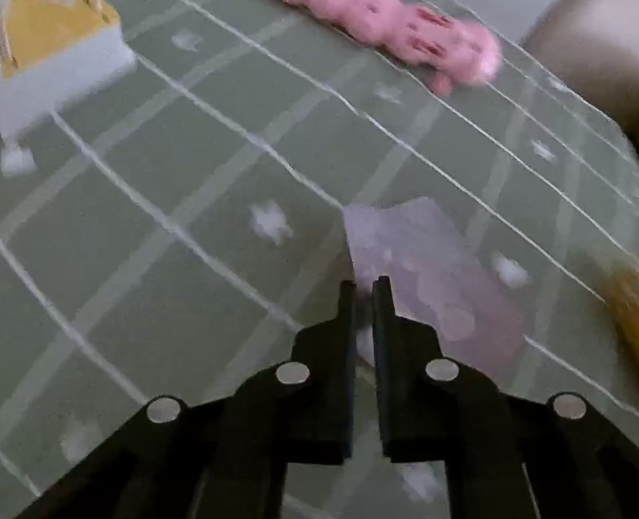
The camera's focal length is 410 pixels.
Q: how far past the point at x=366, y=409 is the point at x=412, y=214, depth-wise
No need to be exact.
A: approximately 0.03 m
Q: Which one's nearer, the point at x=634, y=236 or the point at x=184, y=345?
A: the point at x=184, y=345
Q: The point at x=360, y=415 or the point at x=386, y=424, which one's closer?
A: the point at x=386, y=424
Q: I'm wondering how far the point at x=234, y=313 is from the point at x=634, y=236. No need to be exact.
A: approximately 0.25 m
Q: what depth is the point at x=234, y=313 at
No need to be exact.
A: approximately 0.13 m
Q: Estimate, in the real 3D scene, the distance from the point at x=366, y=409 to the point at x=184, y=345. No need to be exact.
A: approximately 0.06 m
